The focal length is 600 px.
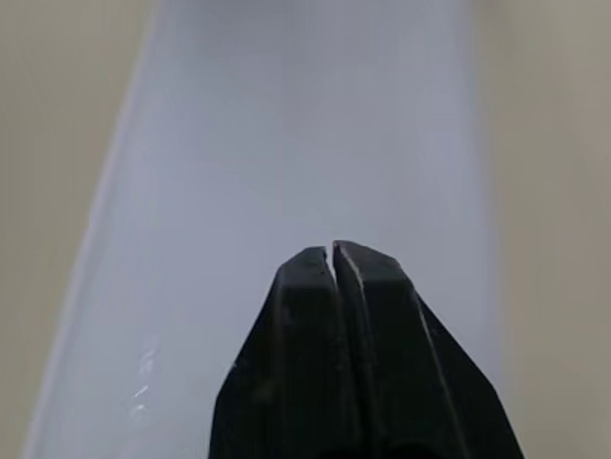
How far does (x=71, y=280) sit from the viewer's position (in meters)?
0.16

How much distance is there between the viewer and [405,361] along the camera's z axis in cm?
6.6

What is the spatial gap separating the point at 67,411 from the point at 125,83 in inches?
4.17

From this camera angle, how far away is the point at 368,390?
6.5 centimetres

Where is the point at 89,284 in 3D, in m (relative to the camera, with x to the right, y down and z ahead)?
(-0.059, 0.015, 0.160)

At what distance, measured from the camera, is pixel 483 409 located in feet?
0.21

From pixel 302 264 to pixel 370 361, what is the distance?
0.067 ft

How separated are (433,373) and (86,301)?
0.386 feet

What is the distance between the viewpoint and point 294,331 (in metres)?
0.07

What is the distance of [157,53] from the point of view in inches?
7.90

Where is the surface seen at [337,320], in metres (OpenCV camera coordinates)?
(0.004, 0.011, 0.072)

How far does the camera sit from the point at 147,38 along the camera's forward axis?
0.20 meters

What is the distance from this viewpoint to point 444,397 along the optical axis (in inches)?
2.52

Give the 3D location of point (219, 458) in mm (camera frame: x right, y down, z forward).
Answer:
(-9, 24, 62)

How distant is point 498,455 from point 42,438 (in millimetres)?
119

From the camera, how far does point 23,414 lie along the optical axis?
14.4 centimetres

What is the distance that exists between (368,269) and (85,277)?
0.11 m
